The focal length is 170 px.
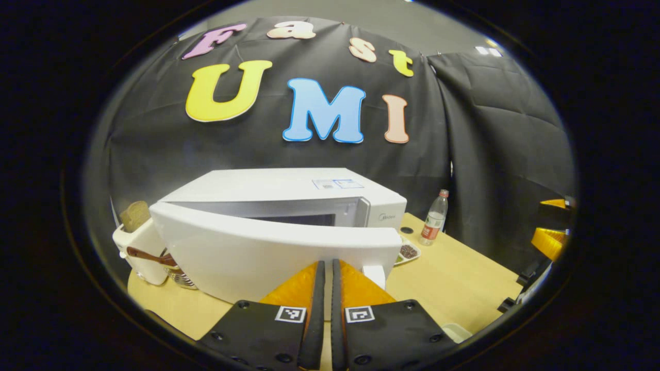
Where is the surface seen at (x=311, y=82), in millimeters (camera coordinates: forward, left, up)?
(557, 85, 519)

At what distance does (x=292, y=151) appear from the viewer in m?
0.634

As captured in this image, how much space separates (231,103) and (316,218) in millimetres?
588

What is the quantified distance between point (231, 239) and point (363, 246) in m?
0.119

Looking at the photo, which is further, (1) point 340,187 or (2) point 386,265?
(1) point 340,187

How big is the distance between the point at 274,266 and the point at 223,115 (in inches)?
24.79

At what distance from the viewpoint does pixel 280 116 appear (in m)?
0.563

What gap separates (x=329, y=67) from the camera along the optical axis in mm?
550

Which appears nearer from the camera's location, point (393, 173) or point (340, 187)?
point (340, 187)

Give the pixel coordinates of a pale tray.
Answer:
[456, 331]

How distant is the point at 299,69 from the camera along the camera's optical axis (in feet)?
1.656

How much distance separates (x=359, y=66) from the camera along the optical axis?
589 mm

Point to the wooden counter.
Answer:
[464,278]

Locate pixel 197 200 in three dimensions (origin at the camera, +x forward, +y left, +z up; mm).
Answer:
(192, 206, -18)

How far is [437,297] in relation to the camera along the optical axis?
0.889 ft

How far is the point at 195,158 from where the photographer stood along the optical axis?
18.30 inches

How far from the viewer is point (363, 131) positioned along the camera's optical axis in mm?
721

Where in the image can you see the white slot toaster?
(138, 246)

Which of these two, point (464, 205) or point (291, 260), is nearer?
point (291, 260)

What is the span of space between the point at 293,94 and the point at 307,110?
0.102 metres
